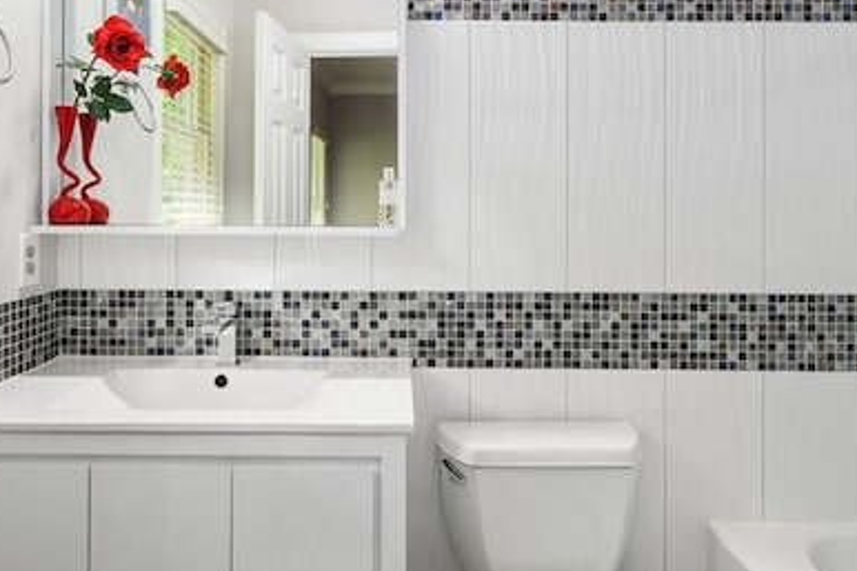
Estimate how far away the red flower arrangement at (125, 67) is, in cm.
206.1
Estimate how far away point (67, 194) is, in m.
2.092
